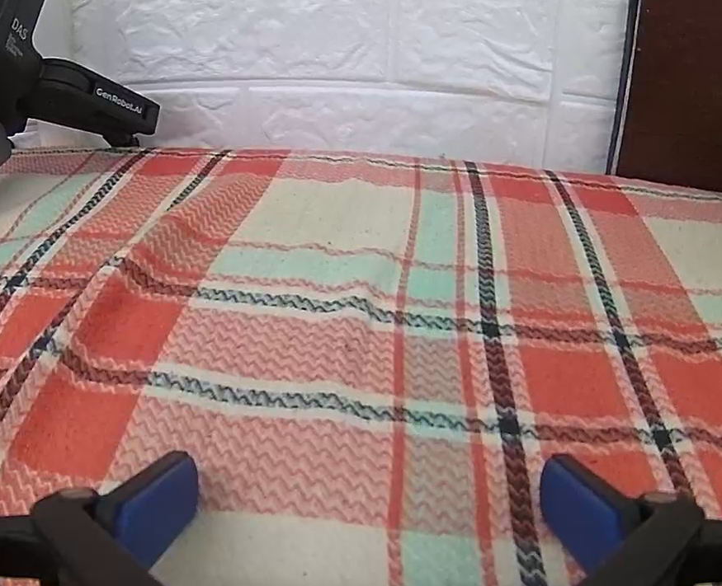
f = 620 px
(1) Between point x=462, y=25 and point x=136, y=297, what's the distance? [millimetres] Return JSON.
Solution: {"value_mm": 254}
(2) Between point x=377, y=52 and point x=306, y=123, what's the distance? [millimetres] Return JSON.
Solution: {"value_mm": 65}
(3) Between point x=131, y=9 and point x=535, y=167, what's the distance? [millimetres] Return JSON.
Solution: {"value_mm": 275}
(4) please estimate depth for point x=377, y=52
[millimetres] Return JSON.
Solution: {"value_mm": 357}
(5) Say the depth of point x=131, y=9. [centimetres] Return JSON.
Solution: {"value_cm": 35}
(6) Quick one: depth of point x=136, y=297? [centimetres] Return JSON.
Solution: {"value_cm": 21}
